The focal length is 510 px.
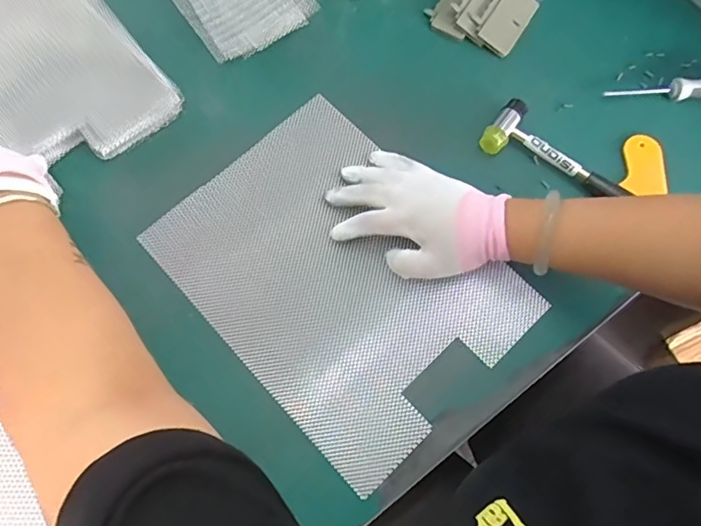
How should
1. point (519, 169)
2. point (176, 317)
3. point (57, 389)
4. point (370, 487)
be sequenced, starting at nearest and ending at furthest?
point (57, 389), point (370, 487), point (176, 317), point (519, 169)

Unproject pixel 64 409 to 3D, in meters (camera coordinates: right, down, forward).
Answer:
(-0.153, 0.078, 0.273)

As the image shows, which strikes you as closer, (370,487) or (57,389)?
(57,389)

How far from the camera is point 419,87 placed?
1.919ft

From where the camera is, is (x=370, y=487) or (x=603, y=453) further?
(x=370, y=487)

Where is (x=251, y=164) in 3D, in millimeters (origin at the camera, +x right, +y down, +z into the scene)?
(-105, -105, 544)

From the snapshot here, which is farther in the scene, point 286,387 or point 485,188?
point 485,188

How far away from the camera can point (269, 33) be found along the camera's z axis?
0.58 metres

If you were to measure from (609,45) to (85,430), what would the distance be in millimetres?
638

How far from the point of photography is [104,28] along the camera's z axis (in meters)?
0.56

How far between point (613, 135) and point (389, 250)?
285mm

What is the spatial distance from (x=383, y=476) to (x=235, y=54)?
466mm

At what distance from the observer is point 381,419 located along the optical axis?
1.524ft

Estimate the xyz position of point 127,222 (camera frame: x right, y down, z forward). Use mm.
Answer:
(-230, -42, 528)

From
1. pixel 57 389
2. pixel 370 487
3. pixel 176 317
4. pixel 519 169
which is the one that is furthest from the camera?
pixel 519 169

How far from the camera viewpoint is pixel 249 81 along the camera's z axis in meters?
0.58

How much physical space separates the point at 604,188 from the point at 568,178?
0.04 meters

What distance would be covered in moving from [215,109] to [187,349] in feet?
0.87

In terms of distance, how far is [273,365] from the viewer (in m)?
0.48

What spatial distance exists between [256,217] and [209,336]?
0.13 m

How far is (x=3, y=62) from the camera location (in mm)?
554

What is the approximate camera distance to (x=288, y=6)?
583mm

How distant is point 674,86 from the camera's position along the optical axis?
0.55 m
